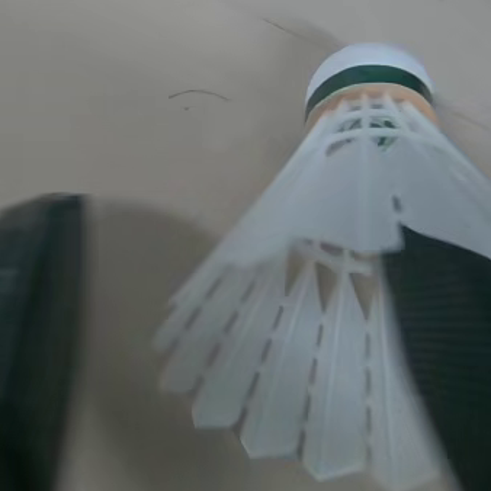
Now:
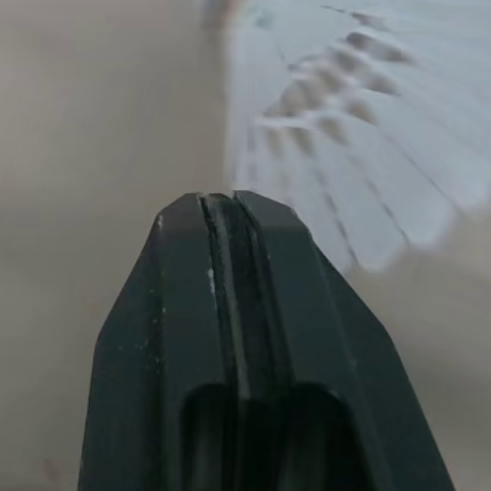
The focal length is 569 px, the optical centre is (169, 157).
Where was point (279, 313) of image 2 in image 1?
on the gripper
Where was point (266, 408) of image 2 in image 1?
moved
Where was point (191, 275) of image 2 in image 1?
on the gripper
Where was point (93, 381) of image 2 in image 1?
on the gripper
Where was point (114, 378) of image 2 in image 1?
on the gripper
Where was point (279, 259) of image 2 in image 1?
on the gripper
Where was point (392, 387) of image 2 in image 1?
on the gripper
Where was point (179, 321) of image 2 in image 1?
on the gripper
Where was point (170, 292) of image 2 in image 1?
on the gripper
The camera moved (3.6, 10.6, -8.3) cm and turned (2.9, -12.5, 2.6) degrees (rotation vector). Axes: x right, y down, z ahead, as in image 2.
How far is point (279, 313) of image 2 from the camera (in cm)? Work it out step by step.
Match in image 1: it moves with the camera, so can't triangulate
Depth: about 6.2 cm
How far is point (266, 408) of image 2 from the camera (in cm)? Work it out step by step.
Match in image 1: it moved, so can't triangulate
Depth: about 5.8 cm
